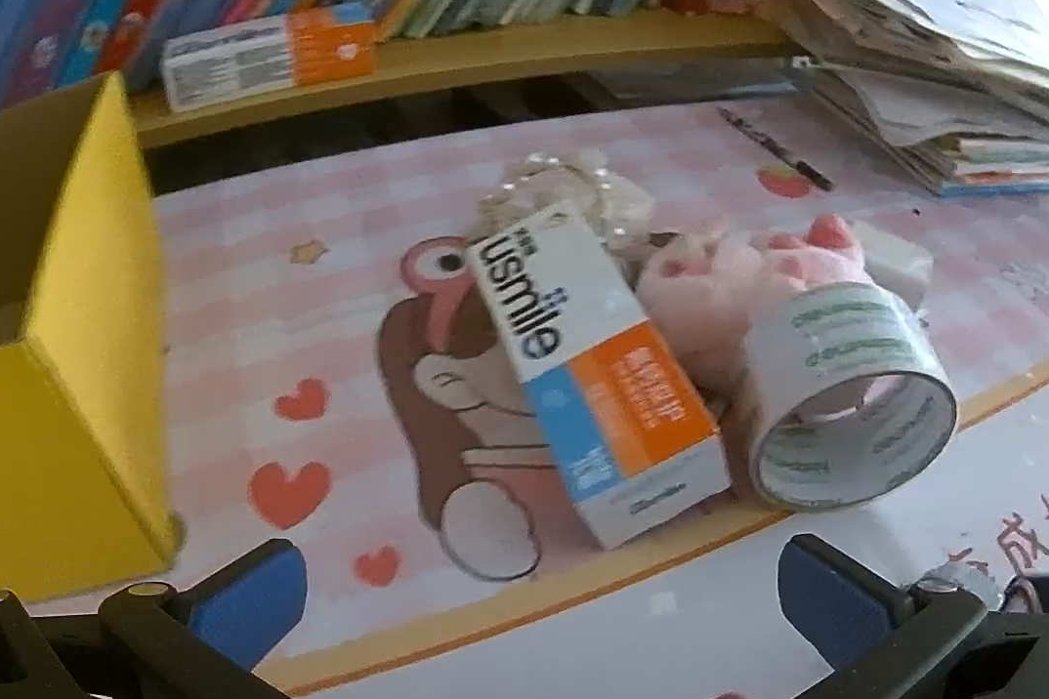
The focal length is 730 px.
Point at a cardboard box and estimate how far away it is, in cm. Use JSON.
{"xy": [627, 427], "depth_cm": 24.3}
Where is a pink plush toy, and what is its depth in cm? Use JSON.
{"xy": [702, 290], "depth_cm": 28.3}
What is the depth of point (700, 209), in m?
0.429
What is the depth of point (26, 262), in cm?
33.0
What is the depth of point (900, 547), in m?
0.263
